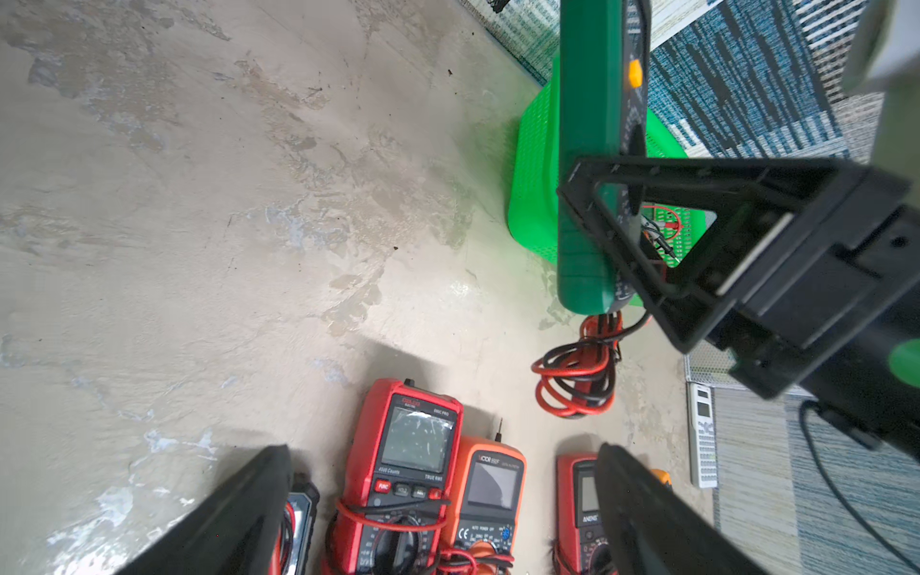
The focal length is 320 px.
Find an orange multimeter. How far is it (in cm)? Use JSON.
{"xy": [487, 486], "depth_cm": 28.5}
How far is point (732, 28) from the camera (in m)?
0.40
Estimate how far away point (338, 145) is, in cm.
30.0
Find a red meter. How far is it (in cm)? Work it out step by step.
Pixel: (385, 532)
Endpoints: (345, 470), (442, 496)
Size in the image = sqrt((442 - 345)^2 + (496 - 470)^2) = 100 px
Actual size: about 7.6 cm
Depth = focal length * actual size / size in the image = 320 * 7.6 / 100 = 24.3 cm
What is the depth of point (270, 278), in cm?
25.1
